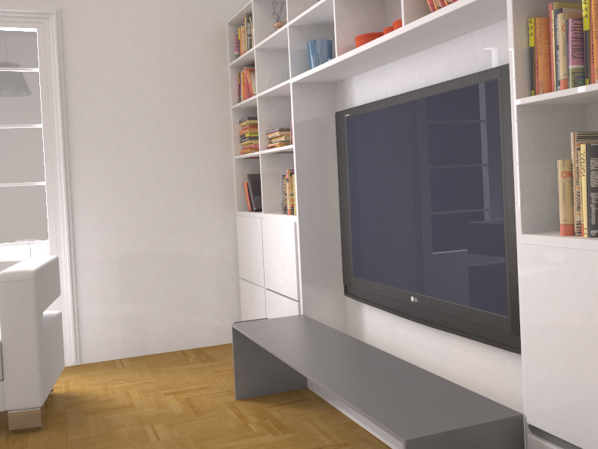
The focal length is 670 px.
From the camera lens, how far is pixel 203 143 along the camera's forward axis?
5.12 m

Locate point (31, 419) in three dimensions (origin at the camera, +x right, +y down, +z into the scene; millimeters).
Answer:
(-1368, 995, 3532)

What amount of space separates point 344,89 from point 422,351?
5.18ft

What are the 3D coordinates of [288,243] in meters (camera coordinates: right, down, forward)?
(-0.06, 0.11, 4.12)

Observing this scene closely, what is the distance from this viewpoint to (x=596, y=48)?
1822 millimetres

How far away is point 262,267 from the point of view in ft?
15.2

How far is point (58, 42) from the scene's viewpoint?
4709 mm

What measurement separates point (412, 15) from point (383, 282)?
137 cm

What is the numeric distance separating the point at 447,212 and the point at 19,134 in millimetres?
3235

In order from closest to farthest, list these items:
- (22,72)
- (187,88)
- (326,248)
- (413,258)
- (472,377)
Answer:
(472,377) → (413,258) → (326,248) → (22,72) → (187,88)

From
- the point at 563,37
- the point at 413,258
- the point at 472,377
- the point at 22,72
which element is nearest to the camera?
the point at 563,37

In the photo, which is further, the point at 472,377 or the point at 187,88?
the point at 187,88

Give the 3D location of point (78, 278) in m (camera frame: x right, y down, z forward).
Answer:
(-1.57, 0.38, 4.84)

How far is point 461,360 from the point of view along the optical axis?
9.75 ft

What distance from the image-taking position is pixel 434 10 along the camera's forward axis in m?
2.55

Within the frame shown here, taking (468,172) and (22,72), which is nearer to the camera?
(468,172)

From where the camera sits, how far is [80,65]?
4785mm

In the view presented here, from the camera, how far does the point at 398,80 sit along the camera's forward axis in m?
3.31

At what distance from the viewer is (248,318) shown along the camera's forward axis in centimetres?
507

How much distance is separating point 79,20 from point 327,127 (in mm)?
2080

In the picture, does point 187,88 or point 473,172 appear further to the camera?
point 187,88

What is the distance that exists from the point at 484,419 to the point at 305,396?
1845 millimetres

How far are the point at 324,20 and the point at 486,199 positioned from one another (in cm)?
174
